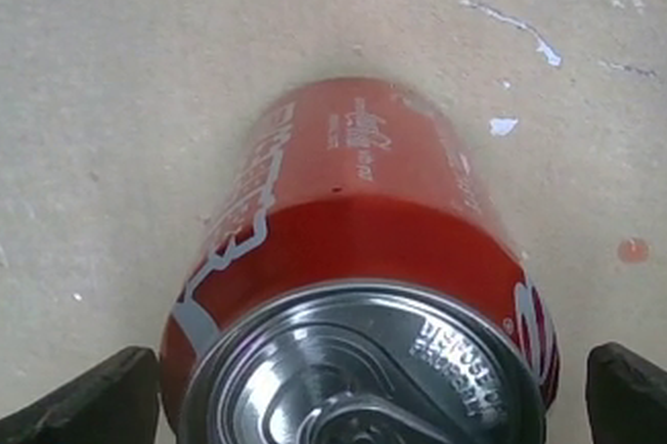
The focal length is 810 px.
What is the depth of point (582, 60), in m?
0.21
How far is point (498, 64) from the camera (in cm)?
20.9
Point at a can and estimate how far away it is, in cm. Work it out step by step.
Pixel: (361, 354)
Edges: (196, 264), (546, 420)
Size in the image = sqrt((546 - 196)**2 + (420 - 264)**2) = 383 px
Real size ~ 5.7 cm
Distance = focal length * real size / size in the image = 810 * 5.7 / 383 = 12.1 cm
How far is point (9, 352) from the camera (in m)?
0.24
